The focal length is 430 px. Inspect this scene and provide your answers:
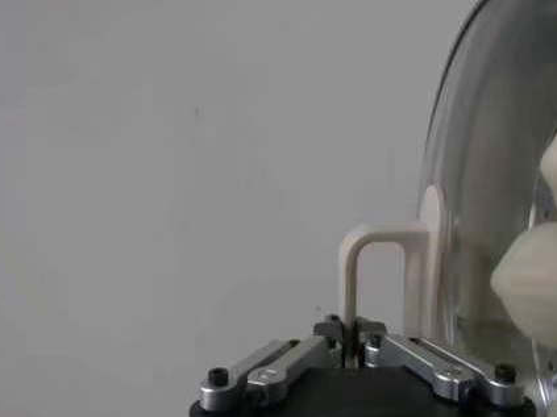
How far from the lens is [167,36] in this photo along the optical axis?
1.612 ft

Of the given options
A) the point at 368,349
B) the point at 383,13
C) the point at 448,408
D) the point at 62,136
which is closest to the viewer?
the point at 448,408

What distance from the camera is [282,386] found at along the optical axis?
0.497ft

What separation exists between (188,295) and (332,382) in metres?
0.385

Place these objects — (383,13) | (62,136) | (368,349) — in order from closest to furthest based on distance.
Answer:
1. (368,349)
2. (383,13)
3. (62,136)

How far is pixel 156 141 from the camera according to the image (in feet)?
1.660

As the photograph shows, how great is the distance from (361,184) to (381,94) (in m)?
0.101

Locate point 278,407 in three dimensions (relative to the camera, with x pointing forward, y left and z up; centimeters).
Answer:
(14.7, 0.0, -6.9)

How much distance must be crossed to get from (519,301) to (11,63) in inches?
21.96

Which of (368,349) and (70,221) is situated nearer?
(368,349)

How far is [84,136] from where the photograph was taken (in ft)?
1.690

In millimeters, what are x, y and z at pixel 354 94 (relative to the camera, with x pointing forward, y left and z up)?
(473, -85, 125)

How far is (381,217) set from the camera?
0.483 m

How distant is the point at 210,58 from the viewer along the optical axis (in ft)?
1.602

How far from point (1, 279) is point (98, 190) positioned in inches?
6.41

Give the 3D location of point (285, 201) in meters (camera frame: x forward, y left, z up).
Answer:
(0.495, -0.009, 0.007)

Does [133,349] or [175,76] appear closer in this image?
[175,76]

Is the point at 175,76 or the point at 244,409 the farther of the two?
the point at 175,76

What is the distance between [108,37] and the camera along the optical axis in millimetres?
500

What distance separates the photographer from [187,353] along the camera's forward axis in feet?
1.737

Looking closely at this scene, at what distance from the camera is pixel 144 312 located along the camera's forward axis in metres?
0.530

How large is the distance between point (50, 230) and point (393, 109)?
417 millimetres
